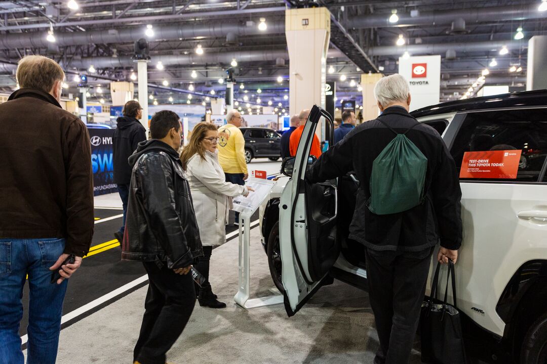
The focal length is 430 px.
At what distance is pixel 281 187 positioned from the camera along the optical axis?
405 centimetres

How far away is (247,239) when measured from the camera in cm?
370

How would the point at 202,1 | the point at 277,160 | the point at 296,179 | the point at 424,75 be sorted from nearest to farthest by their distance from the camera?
the point at 296,179
the point at 424,75
the point at 202,1
the point at 277,160

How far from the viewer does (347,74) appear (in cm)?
2770

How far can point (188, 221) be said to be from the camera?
94.3 inches

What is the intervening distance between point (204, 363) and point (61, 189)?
1.49m

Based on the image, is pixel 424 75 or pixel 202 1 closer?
pixel 424 75

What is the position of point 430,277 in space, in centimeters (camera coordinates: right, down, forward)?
(93, 57, 252)

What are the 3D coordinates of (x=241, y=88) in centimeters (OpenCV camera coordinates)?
(-255, -740, 3378)

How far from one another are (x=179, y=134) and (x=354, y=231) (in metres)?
1.18

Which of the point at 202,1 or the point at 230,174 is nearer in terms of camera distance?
the point at 230,174

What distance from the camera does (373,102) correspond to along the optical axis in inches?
880

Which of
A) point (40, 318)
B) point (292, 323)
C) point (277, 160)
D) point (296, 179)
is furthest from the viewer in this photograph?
point (277, 160)

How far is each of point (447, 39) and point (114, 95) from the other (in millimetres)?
19326

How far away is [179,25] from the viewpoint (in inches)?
680

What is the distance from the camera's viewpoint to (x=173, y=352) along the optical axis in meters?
2.93

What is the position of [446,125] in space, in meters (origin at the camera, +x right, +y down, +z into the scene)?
(1.14, -0.37, 2.79)

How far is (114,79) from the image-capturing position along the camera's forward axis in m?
27.0

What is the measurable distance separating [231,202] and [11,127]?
2090mm

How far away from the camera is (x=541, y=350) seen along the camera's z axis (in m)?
2.02

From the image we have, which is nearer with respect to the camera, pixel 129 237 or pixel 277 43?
pixel 129 237

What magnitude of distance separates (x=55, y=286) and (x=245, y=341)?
149 cm

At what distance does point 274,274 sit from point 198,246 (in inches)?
61.6
